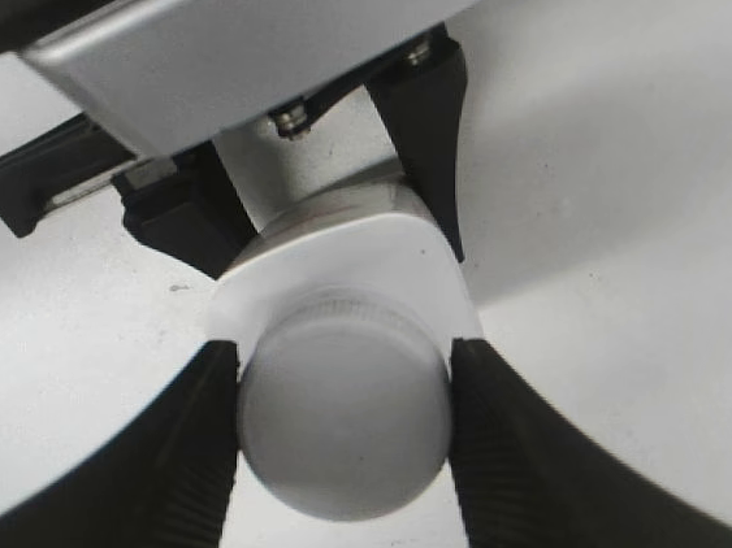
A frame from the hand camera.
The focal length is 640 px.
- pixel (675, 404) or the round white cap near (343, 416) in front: round white cap near (343, 416)
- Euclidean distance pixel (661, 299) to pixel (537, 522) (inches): 7
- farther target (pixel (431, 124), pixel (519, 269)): pixel (519, 269)
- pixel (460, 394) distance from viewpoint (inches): 4
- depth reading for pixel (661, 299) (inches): 9
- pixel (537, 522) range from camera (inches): 3
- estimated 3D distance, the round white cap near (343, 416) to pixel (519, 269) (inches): 6
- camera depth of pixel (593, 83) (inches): 8
